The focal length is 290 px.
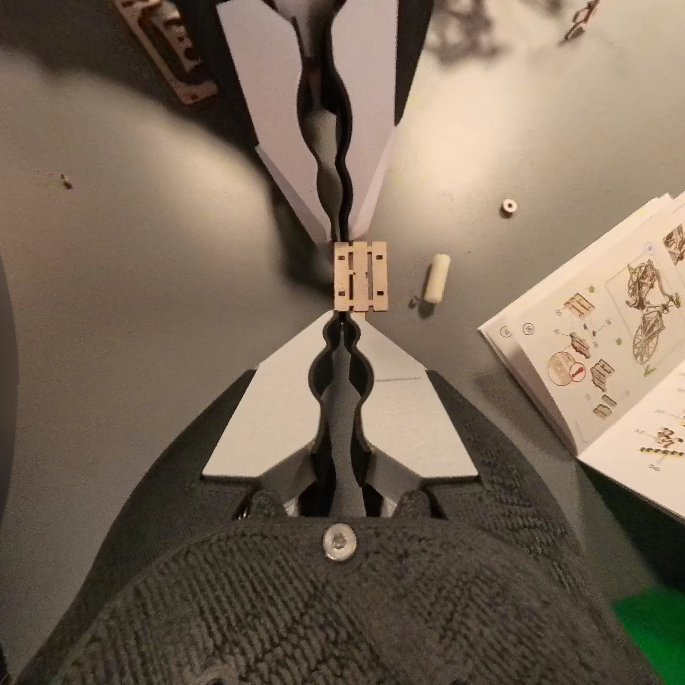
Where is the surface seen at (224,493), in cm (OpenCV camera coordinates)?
(-2.5, 3.2, 6.2)

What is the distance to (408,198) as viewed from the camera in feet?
0.592

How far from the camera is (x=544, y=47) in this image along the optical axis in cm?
21.3

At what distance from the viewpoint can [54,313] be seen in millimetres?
148

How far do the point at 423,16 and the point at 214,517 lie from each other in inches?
6.68

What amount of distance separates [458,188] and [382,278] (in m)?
0.100

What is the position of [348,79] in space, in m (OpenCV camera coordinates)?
(0.002, -0.102, 0.112)

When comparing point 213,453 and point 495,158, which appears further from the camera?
point 495,158

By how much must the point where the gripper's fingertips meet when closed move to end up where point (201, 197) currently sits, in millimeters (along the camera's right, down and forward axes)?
(-82, -71, 14)

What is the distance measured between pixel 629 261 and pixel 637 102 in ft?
0.502

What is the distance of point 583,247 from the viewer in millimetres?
186

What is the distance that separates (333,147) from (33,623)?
0.281 meters

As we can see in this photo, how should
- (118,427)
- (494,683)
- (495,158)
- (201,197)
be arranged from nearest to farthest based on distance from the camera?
1. (494,683)
2. (118,427)
3. (201,197)
4. (495,158)

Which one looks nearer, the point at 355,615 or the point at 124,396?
the point at 355,615

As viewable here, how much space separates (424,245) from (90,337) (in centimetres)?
19.0

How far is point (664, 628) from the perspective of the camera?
0.416 feet

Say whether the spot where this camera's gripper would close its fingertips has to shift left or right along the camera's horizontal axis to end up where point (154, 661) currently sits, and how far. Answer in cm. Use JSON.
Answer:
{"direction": "left", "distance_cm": 2.5}

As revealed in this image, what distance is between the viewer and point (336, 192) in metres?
0.177

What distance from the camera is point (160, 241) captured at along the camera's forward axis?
160 millimetres

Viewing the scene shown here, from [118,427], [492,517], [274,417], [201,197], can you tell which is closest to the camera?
[492,517]

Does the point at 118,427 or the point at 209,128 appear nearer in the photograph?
the point at 118,427

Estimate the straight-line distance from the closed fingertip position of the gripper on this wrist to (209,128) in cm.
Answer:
14.4

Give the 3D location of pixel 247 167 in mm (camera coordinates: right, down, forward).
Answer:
(-58, -106, 173)

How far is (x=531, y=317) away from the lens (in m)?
0.149

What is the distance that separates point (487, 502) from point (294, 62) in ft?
0.504

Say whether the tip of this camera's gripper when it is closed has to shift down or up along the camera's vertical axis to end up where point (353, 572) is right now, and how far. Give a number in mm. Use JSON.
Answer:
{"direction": "down", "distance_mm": 51}

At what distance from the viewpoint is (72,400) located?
0.141 meters
